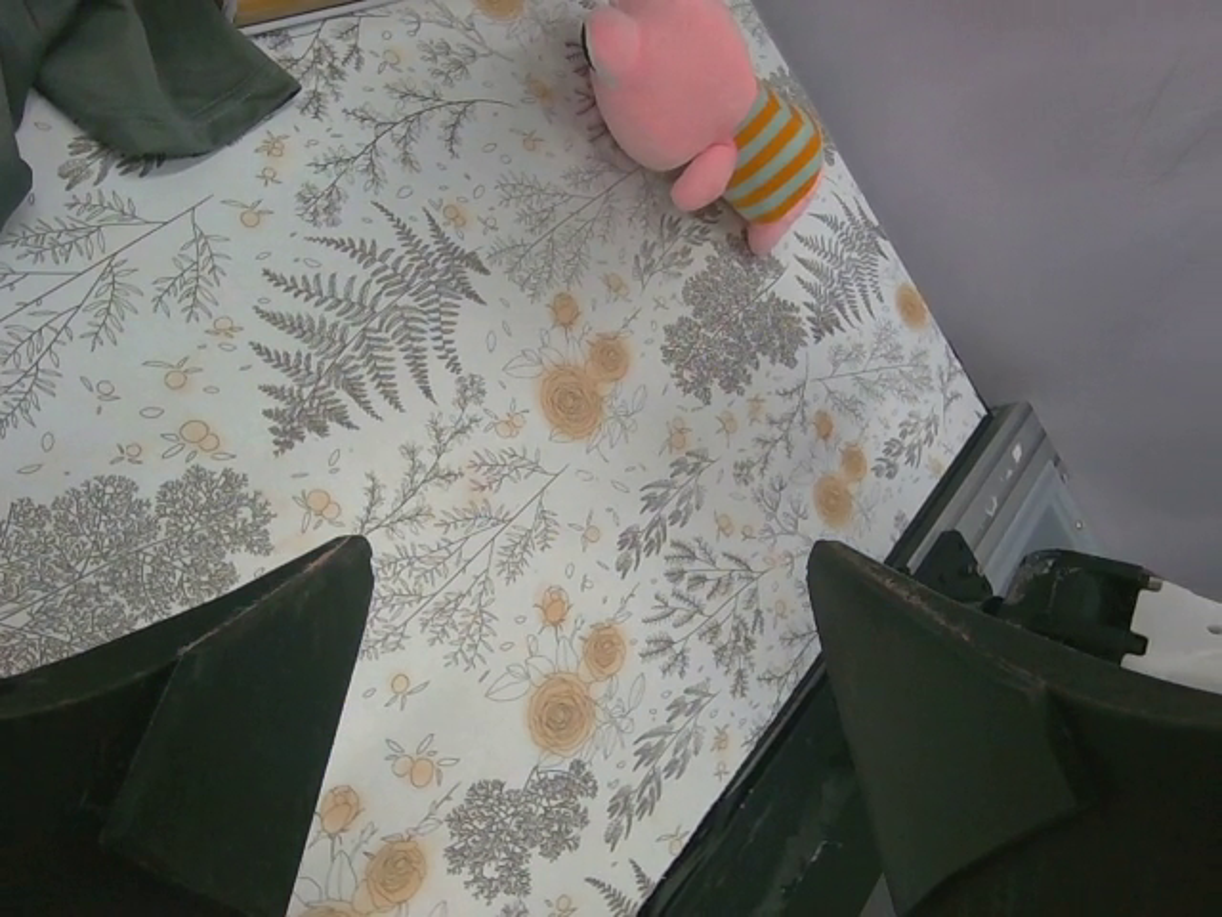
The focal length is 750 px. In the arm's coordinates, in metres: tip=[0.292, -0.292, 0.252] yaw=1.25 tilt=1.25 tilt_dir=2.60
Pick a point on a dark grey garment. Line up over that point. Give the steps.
Dark grey garment: pixel (155, 77)
Where the gripper would land: (312, 631)
Error right in the image ≈ -0.100 m
Error up in the image ≈ 0.225 m
Image right, in the arm's axes = (cos(yaw), sin(yaw)) = (cos(1.25), sin(1.25)) = (0.315, 0.949)
Image up, in the arm's axes = (-sin(yaw), cos(yaw)) = (-0.949, 0.315)
Move = error right · image right + error up · image up = -0.100 · (0.315, 0.949) + 0.225 · (-0.949, 0.315) = (-0.245, -0.024) m
Goal = tip + move = (0.292, -0.292) + (-0.245, -0.024) = (0.047, -0.316) m
Distance to move = √((-0.245)² + (-0.024)²) = 0.246 m
Lined up before the move (within 0.02 m)? 0.246 ≥ 0.02, so no
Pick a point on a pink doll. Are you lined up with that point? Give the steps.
Pink doll: pixel (680, 96)
Where the gripper would land: (312, 631)
Error right in the image ≈ 0.154 m
Error up in the image ≈ 0.309 m
Image right, in the arm's axes = (cos(yaw), sin(yaw)) = (cos(1.25), sin(1.25)) = (0.315, 0.949)
Image up, in the arm's axes = (-sin(yaw), cos(yaw)) = (-0.949, 0.315)
Move = error right · image right + error up · image up = 0.154 · (0.315, 0.949) + 0.309 · (-0.949, 0.315) = (-0.245, 0.243) m
Goal = tip + move = (0.292, -0.292) + (-0.245, 0.243) = (0.047, -0.049) m
Distance to move = √((-0.245)² + 0.243²) = 0.345 m
Lined up (within 0.02 m)? 0.345 ≥ 0.02, so no
